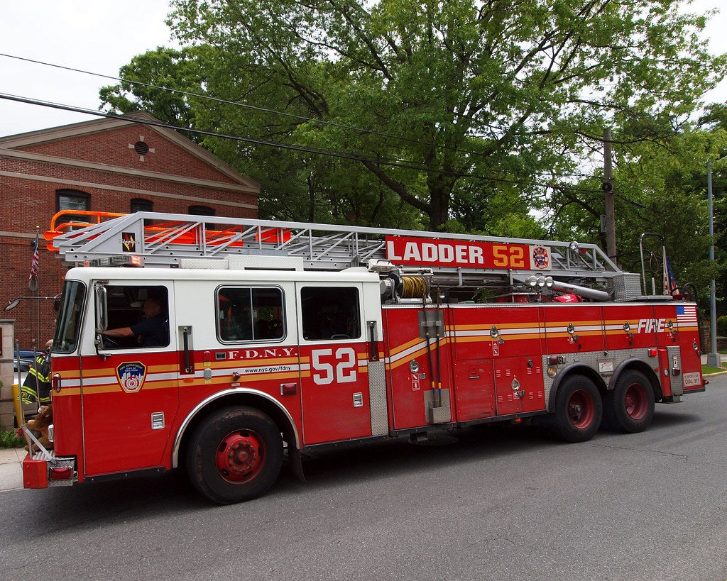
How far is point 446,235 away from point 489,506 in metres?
4.10

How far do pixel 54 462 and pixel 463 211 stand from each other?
3507 cm

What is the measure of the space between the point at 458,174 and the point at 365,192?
5.94 metres

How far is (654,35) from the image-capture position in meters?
16.1

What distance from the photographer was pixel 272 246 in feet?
24.1

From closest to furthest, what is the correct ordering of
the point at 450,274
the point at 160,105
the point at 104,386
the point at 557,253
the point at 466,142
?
1. the point at 104,386
2. the point at 450,274
3. the point at 557,253
4. the point at 466,142
5. the point at 160,105

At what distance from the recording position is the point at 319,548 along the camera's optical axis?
4.53 meters

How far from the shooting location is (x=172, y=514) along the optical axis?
5.56m

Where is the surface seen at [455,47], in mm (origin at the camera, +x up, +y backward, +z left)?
(6720, -15328, -2545)

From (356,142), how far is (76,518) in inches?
499

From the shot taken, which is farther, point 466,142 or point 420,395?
point 466,142

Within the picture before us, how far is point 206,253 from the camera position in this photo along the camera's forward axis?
6676 mm

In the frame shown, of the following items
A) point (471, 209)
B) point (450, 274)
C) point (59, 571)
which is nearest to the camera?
point (59, 571)

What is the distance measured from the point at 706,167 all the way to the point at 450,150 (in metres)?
11.4

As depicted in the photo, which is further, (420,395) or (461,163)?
(461,163)

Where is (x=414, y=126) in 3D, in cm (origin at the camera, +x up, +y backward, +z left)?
(458, -1545, -142)

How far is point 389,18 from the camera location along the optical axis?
1541 cm

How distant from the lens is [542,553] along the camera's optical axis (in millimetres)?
4297

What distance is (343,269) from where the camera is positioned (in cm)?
745

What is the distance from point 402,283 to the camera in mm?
7191

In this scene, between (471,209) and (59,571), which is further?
(471,209)

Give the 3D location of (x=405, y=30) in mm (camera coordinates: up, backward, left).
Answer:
(7705, -16422, -1253)

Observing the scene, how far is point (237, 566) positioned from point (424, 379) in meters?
3.38
